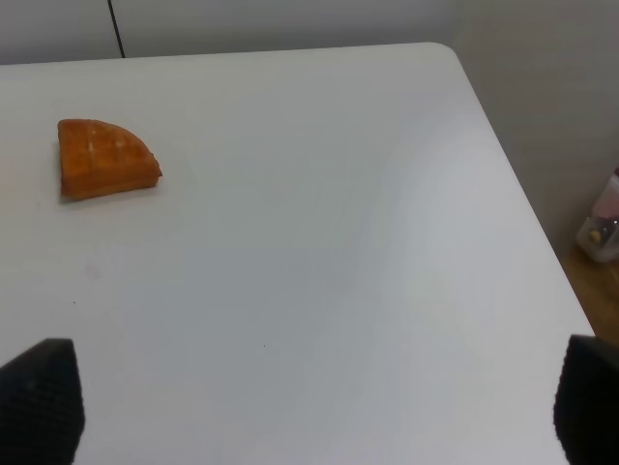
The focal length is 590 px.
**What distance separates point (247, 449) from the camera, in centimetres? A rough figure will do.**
It's 39 cm away.

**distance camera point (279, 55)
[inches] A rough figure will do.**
Maybe 27 in.

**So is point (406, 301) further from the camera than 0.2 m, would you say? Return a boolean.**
True

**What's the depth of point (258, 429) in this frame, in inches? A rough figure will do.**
Close to 16 in.

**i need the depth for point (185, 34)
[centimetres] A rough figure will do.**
Approximately 72 cm.

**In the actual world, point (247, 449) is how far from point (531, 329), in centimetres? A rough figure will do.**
Approximately 23 cm.

